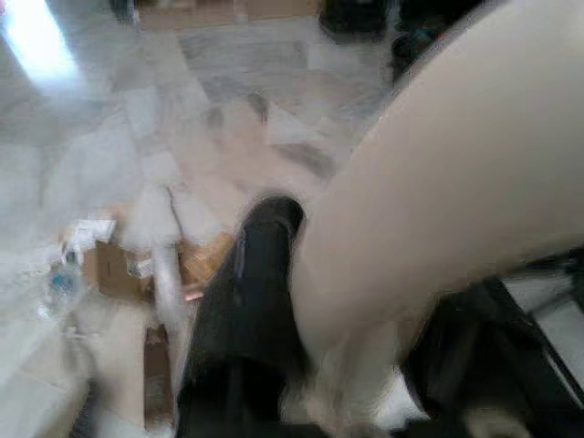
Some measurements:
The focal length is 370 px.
Q1. Distance of the dustpan handle located at (439,209) from camera < 10 cm? Return JSON.
A1. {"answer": true}

Q2. What's the camera depth reading for the spot at pixel (159,264) in centimeters? Return JSON.
A2. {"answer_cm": 85.5}

Q3. Which is the closer of the two, the spot at pixel (402,191) or the spot at pixel (29,217)? Return JSON.
A3. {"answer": "spot at pixel (402,191)"}

Q4. What's farther from the viewpoint: the spot at pixel (63,405) or the spot at pixel (145,171)? Return JSON.
A4. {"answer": "spot at pixel (145,171)"}

Q5. Give the depth of the spot at pixel (399,249) relative to the camera. I need it in centimeters. Return JSON.
A5. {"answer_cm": 6.9}

Q6. I want to know how far the spot at pixel (416,208) is from the camera. I need it in centimeters. Return JSON.
A6. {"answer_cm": 6.5}

Q7. Can you measure the dustpan handle located at (439,209) to the spot at pixel (399,249) in centimeters? Return JSON.
A7. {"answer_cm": 1.1}

